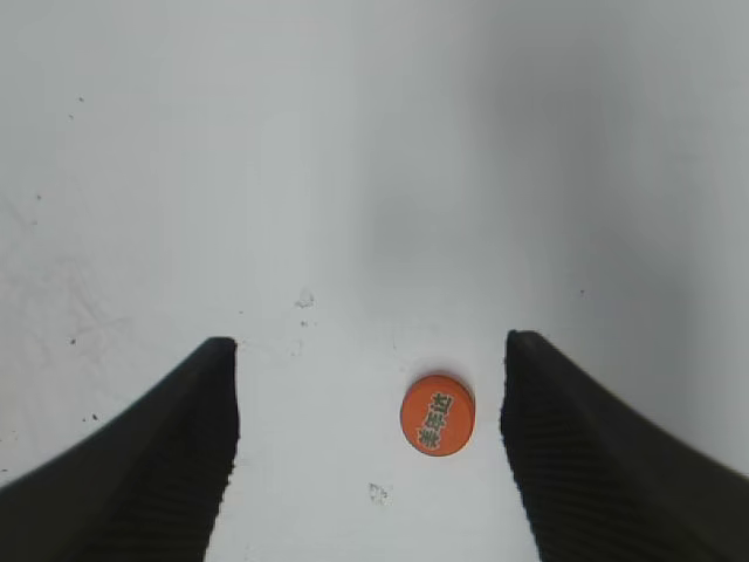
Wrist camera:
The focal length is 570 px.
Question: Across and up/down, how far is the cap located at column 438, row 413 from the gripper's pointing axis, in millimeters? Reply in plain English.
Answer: To line the gripper up with the cap located at column 438, row 413 in its own frame, it should move 27 mm right and 72 mm down.

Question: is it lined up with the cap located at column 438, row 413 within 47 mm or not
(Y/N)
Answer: N

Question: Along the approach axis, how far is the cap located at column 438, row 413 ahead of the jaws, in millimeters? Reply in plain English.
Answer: Projected onto the approach axis, the distance from the fingertips to the cap located at column 438, row 413 comes to 76 mm.

